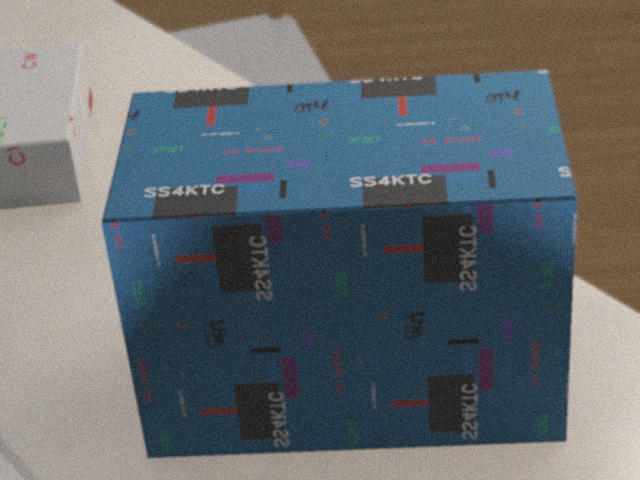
<question>Need depth of the surface at column 506, row 351 from the camera.
(A) 15.9 cm
(B) 24.7 cm
(C) 10.3 cm
(D) 38.2 cm</question>
<answer>D</answer>
<question>farther from camera: the surface at column 581, row 310 than the box @ column 345, row 264?
(A) No
(B) Yes</question>
<answer>B</answer>
<question>Can you measure the surface at column 96, row 217 to the surface at column 379, row 352?
(A) 16.3 cm
(B) 28.1 cm</question>
<answer>A</answer>
<question>18 cm: is the surface at column 515, row 90 farther than that from the camera?
(A) Yes
(B) No</question>
<answer>A</answer>
<question>I'd like the distance from the camera to the surface at column 96, row 217.
(A) 17.6 cm
(B) 51.0 cm
(C) 30.0 cm
(D) 10.3 cm</question>
<answer>B</answer>
<question>With the surface at column 379, row 352 as zero, what's the depth of the surface at column 602, row 124?
(A) 279.9 cm
(B) 35.6 cm
(C) 70.8 cm
(D) 140.8 cm</question>
<answer>A</answer>
<question>How far is the surface at column 312, row 435 from where the picture was taken?
(A) 7.7 cm
(B) 13.4 cm
(C) 40.2 cm
(D) 23.2 cm</question>
<answer>C</answer>
